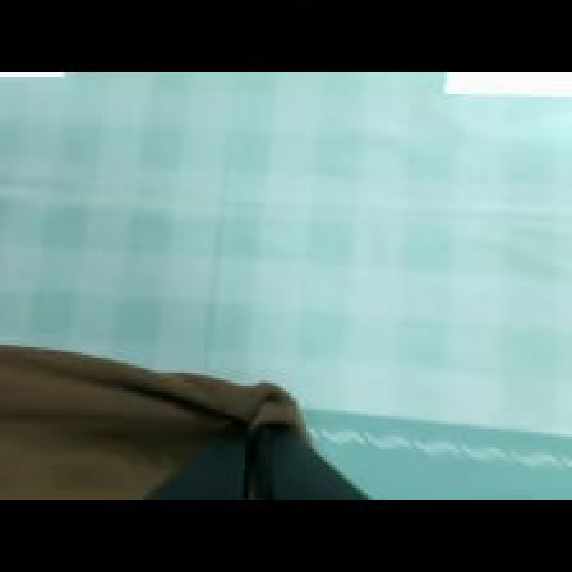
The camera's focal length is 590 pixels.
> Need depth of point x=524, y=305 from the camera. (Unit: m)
0.46 meters or so.
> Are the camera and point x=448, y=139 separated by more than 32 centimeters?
Yep.
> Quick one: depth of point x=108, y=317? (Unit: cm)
About 51 centimeters from the camera.
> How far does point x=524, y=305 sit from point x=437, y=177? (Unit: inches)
Roughly 5 inches.
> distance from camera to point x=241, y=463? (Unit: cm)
It's roughly 15 centimeters from the lens.
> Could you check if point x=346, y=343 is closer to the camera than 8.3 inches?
Nope.
